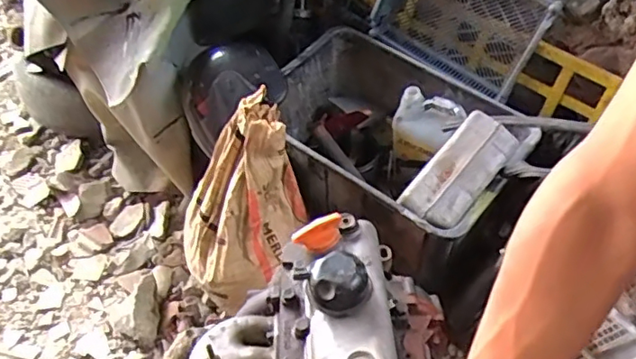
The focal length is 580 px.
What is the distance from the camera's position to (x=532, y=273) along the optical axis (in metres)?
0.388

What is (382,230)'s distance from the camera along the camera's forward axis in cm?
122.6

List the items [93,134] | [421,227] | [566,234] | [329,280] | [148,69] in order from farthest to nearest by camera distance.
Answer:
[93,134], [148,69], [421,227], [329,280], [566,234]

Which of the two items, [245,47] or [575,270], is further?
[245,47]

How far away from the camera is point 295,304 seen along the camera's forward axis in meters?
0.857

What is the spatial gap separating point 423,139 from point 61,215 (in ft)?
3.334

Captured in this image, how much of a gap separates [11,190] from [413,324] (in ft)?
4.122

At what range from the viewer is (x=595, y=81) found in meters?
1.312

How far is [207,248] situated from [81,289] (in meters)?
0.437

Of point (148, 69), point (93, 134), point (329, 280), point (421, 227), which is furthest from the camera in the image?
point (93, 134)

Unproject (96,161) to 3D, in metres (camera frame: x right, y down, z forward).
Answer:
(-0.660, -0.055, 1.745)

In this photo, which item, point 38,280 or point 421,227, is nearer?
point 421,227

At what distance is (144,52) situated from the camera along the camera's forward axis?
127.7 centimetres

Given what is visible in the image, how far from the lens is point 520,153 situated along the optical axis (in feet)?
4.229

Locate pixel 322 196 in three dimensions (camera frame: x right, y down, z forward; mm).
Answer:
(12, 40, 1398)

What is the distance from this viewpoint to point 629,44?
4.113 ft

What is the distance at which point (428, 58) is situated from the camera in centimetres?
147.8

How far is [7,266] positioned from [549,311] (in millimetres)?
1484

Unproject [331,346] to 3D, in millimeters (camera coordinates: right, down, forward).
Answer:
(16, 204, 714)

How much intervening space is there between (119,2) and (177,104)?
0.274 m

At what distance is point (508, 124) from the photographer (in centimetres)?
130.4

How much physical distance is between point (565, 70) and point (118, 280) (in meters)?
1.208

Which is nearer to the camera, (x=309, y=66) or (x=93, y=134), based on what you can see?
(x=309, y=66)
